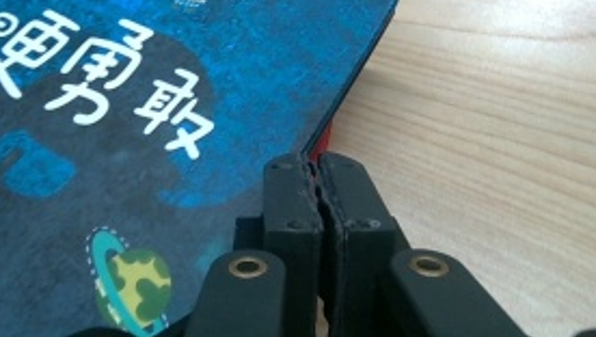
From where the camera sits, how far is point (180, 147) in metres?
0.100

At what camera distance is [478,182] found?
0.136 m

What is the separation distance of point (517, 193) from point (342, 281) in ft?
0.264

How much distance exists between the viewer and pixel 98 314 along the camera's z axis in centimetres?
8.4

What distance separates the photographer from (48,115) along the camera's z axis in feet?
0.337

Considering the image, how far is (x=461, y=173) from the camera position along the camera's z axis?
137 millimetres

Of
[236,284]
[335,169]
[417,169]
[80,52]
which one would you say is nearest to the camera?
[236,284]

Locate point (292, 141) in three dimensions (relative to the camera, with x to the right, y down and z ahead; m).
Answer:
(-0.001, -0.006, 0.102)

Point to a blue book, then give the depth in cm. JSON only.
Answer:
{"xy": [31, 122], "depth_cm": 10.1}

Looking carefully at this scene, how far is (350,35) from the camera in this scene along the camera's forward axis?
0.401 feet

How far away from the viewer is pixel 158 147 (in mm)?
100

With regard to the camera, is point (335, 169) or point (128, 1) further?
point (128, 1)

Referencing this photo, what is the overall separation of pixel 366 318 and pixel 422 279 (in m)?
0.015

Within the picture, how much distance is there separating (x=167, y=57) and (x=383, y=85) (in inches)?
2.78

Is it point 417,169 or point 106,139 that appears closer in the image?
point 106,139

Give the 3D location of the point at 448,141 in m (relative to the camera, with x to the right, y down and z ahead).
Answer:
(0.044, -0.008, 0.142)

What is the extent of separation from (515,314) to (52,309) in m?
0.105

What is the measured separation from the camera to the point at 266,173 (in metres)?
0.090
